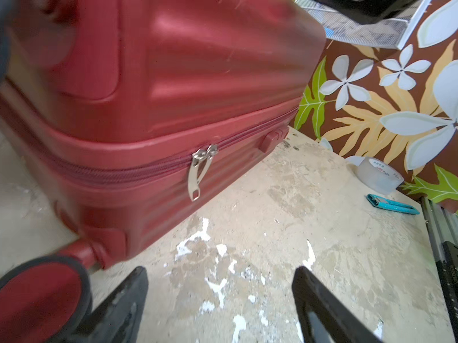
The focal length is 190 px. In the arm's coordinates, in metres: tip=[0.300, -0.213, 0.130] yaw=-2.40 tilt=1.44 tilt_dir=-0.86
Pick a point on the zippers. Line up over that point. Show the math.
Zippers: pixel (138, 173)
Going straight down, the gripper lands: below the picture
Error right in the picture ≈ -0.057 m
Error up in the picture ≈ 0.051 m
Picture right, in the arm's axes = (cos(yaw), sin(yaw)) = (cos(-2.40), sin(-2.40)) = (-0.737, -0.675)
Picture up, in the arm's axes = (-sin(yaw), cos(yaw)) = (0.675, -0.737)
Move = error right · picture right + error up · picture up = -0.057 · (-0.737, -0.675) + 0.051 · (0.675, -0.737) = (0.076, 0.001) m
Goal = tip + move = (0.300, -0.213) + (0.076, 0.001) = (0.376, -0.212) m
Length of the move = √(0.076² + 0.001²) = 0.076 m
Lined up before moving (within 0.02 m)? 0.076 ≥ 0.02, so no
